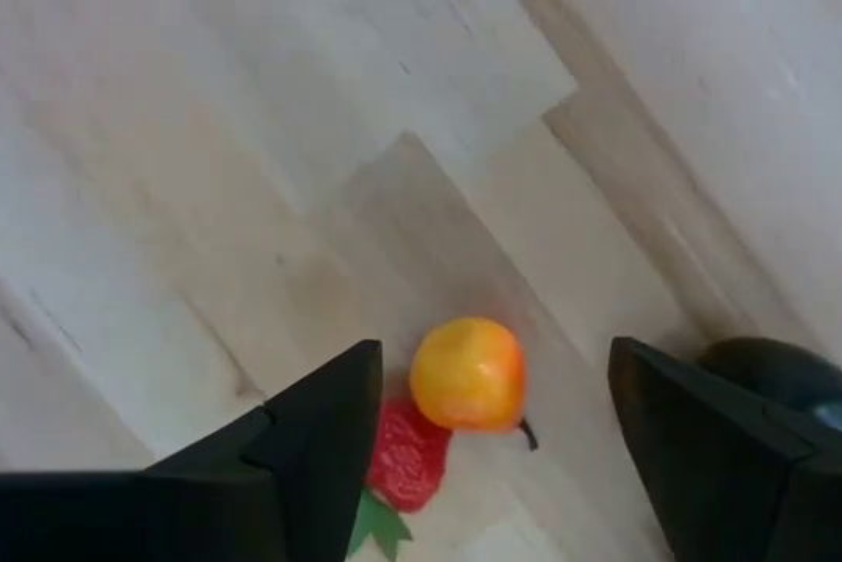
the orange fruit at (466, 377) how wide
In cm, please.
Looks like 3.0 centimeters.
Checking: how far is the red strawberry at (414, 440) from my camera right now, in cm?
The red strawberry at (414, 440) sits about 13.7 centimeters away.
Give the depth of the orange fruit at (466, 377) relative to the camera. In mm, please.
Depth: 129 millimeters.
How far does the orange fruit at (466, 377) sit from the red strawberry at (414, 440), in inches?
~1.0 inches
